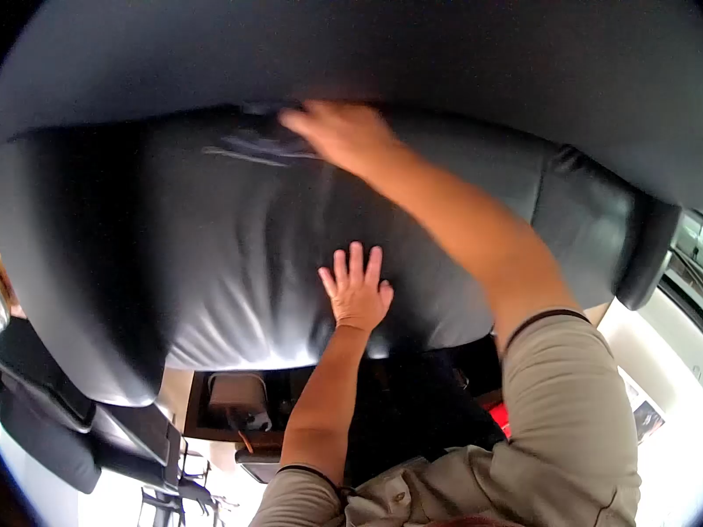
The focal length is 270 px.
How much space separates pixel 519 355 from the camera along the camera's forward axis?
6.83 inches

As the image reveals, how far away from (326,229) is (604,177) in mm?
755

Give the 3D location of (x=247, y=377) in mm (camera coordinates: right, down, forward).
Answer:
(-429, 461, 976)

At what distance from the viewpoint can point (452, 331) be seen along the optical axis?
1.934 feet

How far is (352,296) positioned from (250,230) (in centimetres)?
19.4

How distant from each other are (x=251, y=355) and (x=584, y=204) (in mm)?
870

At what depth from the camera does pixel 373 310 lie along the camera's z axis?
450 mm

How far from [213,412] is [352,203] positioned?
0.864m

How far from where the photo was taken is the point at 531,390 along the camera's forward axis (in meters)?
0.147

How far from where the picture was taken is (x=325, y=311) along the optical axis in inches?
18.99

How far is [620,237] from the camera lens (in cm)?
59.1

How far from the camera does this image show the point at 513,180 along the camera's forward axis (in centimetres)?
43.6

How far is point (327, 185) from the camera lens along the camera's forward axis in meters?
0.379

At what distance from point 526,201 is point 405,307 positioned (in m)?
0.346

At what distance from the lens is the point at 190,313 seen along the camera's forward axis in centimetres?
43.3

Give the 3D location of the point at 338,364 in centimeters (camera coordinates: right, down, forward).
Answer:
(-2.0, 14.9, 37.9)

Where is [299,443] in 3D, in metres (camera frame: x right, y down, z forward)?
(-0.073, 0.236, 0.296)
